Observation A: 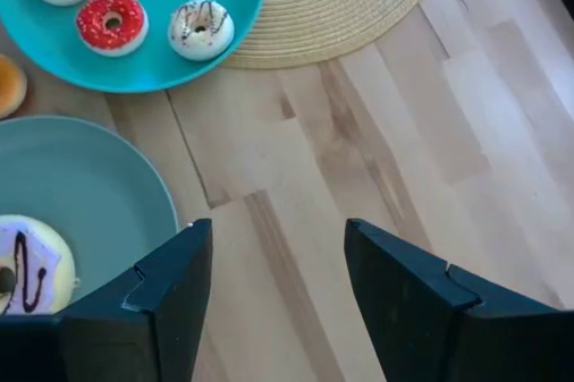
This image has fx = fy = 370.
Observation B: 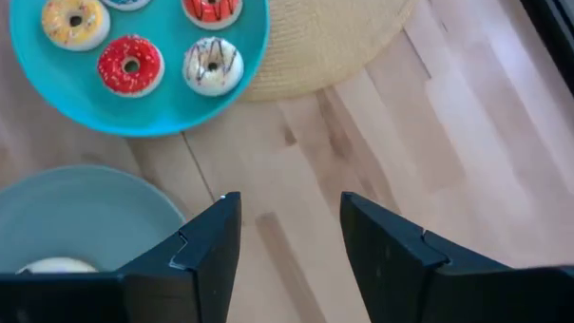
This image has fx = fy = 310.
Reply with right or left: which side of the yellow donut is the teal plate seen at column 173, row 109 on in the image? right
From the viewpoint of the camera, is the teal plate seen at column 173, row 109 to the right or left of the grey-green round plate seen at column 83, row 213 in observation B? right
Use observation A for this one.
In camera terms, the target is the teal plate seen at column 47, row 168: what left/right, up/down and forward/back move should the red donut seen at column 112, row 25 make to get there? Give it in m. 0.042 metres left, 0.108 metres down and 0.013 metres back
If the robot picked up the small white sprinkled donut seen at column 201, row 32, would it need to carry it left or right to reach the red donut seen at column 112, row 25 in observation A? left
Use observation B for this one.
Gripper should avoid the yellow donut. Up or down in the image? down
